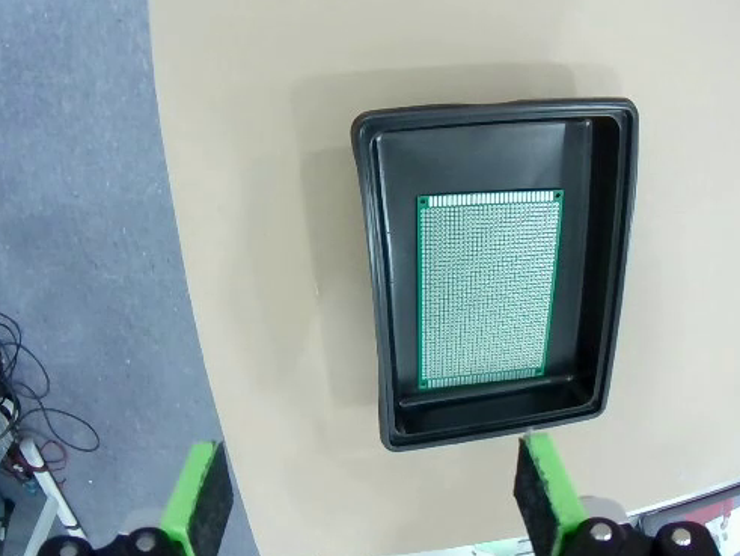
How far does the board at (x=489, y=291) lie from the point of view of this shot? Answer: 29.9 centimeters
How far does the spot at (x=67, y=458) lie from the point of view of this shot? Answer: 141.8 centimeters
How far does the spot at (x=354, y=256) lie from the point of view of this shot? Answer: 28.6 centimeters
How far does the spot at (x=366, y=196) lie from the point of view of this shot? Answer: 23.8 centimeters
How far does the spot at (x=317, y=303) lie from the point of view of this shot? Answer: 29.6 centimeters
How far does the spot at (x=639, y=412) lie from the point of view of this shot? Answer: 35.5 centimeters
